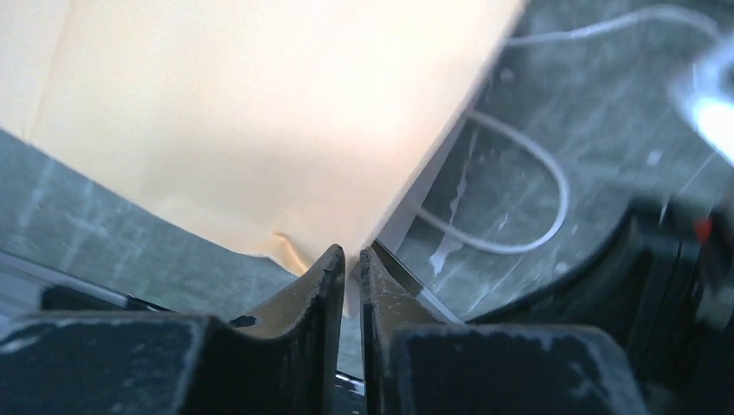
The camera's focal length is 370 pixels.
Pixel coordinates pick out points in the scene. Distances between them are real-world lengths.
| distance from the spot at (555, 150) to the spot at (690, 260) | 16.6 cm |
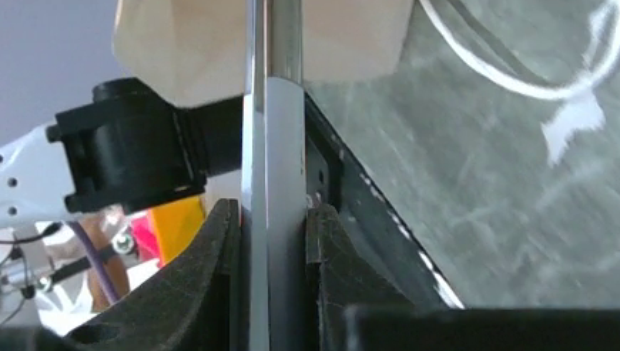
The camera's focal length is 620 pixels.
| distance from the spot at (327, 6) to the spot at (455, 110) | 7.0 cm |
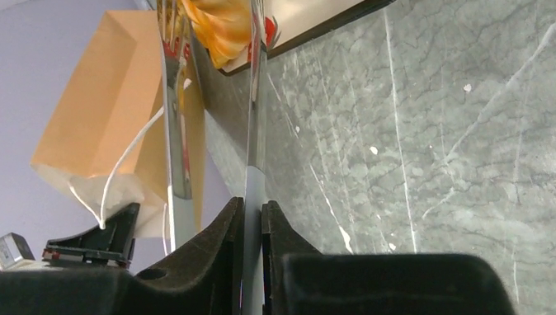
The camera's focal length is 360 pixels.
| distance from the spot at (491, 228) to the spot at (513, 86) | 8.7 cm |
